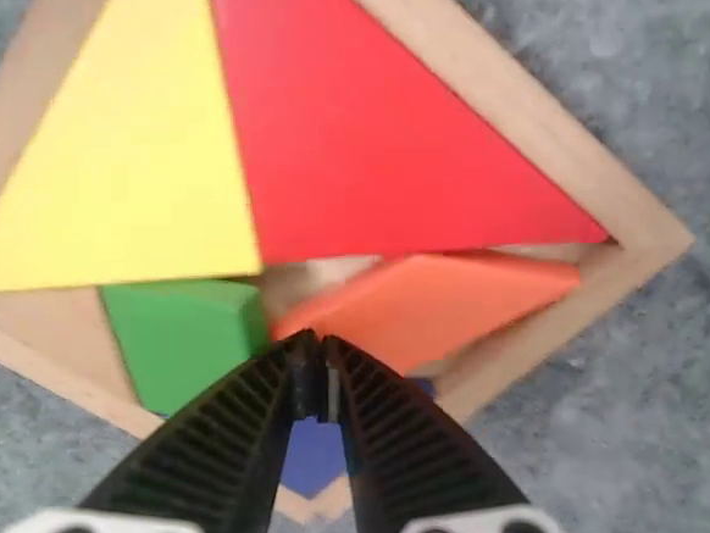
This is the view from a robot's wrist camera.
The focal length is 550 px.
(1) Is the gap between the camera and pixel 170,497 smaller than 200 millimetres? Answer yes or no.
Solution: yes
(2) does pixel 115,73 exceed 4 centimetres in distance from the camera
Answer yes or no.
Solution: yes
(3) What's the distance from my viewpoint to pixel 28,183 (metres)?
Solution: I'd say 0.105 metres.
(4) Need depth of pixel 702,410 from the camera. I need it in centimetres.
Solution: Pixel 702,410 sits about 13.8 centimetres away.
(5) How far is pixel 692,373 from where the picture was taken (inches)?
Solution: About 5.2 inches.
